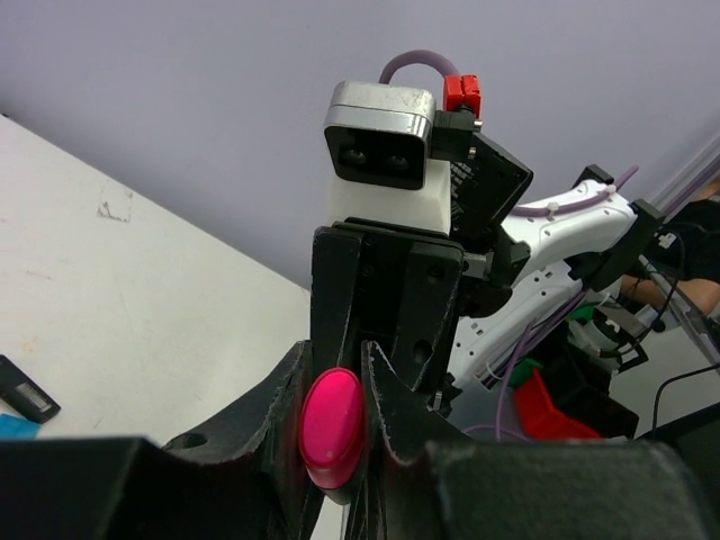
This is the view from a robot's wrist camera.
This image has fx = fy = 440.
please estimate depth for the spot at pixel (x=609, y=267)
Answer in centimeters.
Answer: around 47.1 centimeters
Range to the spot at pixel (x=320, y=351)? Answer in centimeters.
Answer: around 18.8 centimeters
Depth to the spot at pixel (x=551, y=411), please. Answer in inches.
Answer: around 31.4 inches
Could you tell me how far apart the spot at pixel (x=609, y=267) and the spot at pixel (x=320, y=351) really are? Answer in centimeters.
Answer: around 40.1 centimeters
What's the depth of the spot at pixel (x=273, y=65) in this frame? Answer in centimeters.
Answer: around 67.8 centimeters
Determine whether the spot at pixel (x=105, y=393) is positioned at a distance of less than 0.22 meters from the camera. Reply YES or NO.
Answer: NO
